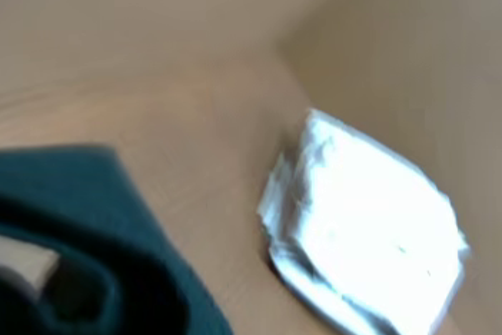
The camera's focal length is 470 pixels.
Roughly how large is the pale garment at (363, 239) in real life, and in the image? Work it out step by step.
Actual size: about 30.8 cm
Edge pixels: (266, 186), (456, 290)
Size in the image = sqrt((456 - 266)^2 + (290 - 186)^2) = 217 px
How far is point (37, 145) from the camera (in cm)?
44.1
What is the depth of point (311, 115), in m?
0.874
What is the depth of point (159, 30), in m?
0.479
